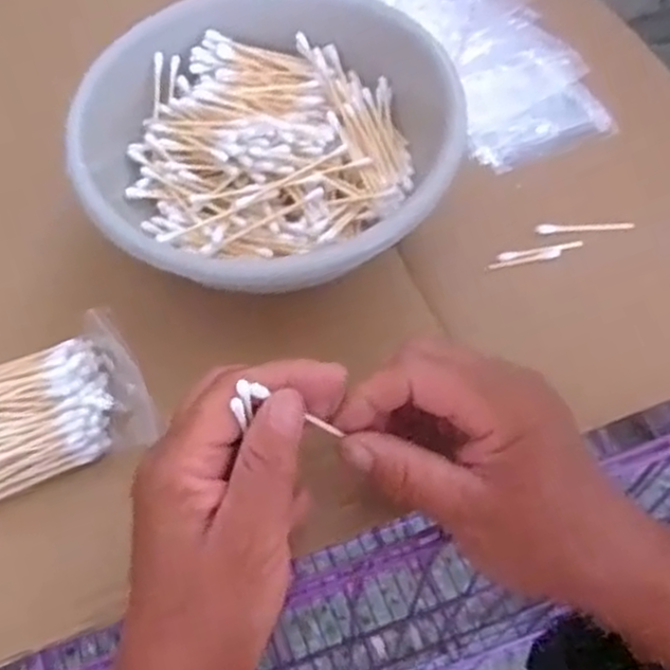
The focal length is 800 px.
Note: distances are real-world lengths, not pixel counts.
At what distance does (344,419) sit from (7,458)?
15.1 centimetres

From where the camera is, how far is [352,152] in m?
0.432

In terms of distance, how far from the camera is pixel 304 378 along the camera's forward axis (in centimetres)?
31.0

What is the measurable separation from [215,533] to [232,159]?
0.207 m

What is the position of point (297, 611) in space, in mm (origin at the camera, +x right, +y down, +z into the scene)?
(-44, 296, 864)

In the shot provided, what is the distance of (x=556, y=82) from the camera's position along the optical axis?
0.482 m

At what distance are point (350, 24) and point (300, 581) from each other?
61.5 centimetres

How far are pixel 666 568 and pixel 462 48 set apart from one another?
1.009 feet

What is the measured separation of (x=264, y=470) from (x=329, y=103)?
0.235m

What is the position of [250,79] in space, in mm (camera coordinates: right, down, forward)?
(-49, -141, 442)

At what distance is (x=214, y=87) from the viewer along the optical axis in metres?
0.434

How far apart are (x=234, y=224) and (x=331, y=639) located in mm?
595

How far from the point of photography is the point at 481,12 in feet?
1.633

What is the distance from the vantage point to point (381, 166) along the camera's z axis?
0.427 m

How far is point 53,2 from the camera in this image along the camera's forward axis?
0.672 metres

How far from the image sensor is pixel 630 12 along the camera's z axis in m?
0.882

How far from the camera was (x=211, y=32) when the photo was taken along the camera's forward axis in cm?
43.9

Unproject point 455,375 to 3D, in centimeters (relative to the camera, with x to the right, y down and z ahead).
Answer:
(4.3, 1.5, 30.7)
